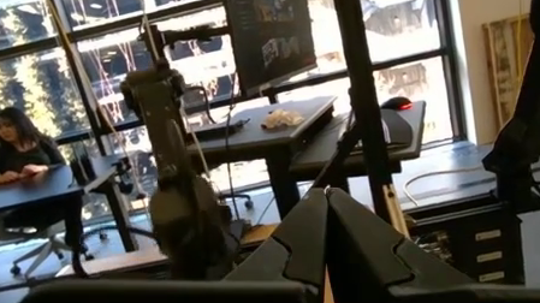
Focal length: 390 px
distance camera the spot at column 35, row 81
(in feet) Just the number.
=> 11.5
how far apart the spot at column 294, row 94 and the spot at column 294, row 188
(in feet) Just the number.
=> 7.4
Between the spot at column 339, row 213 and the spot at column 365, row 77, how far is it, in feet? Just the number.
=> 2.0
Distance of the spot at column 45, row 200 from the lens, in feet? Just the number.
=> 6.7
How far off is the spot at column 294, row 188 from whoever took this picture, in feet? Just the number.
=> 3.8
